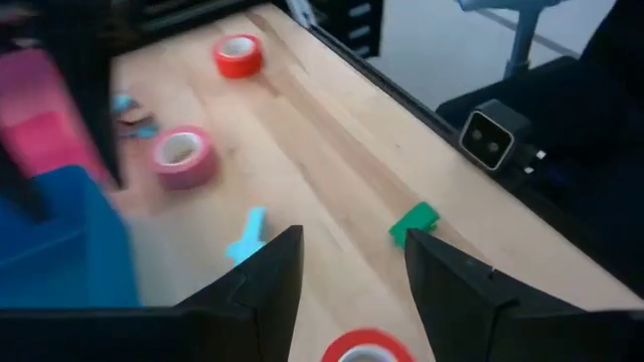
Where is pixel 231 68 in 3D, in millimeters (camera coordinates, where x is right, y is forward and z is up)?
(-117, 409, 145)

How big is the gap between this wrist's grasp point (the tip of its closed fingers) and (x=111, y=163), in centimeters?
11.9

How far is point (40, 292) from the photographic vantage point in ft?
0.844

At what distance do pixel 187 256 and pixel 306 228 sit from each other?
10.1 centimetres

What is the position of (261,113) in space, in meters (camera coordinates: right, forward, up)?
(-0.073, 0.373, 0.081)

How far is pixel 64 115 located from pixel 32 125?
0.036 meters

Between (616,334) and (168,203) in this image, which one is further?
(168,203)

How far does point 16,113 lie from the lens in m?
0.381

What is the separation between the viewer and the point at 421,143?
327 mm

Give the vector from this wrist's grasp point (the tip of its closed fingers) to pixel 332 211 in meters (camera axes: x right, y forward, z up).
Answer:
(-0.003, 0.177, -0.005)

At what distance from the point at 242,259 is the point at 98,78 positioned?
14.7 centimetres

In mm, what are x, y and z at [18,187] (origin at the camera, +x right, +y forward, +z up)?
(-139, 147, -2)

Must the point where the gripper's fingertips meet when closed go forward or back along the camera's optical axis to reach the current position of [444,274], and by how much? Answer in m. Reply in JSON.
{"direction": "back", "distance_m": 0.033}

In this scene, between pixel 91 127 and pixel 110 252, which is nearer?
pixel 91 127

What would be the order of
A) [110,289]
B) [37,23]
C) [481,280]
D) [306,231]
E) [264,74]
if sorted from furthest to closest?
[264,74] → [306,231] → [110,289] → [37,23] → [481,280]

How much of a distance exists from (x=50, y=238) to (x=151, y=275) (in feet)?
0.323

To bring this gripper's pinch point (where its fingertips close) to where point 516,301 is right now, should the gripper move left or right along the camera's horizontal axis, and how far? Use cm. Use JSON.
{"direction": "right", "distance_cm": 2.5}

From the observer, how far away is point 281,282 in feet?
0.248

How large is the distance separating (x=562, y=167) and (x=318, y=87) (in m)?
0.263

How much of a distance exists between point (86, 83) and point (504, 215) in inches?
11.61

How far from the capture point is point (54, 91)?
402 mm

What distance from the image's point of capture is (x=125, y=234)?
27.7cm

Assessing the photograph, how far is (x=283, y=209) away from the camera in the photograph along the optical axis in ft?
0.957

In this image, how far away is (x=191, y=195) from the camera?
308 mm

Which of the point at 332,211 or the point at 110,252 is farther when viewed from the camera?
the point at 332,211

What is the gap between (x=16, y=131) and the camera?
378mm

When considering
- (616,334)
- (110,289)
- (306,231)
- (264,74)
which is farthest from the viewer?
(264,74)
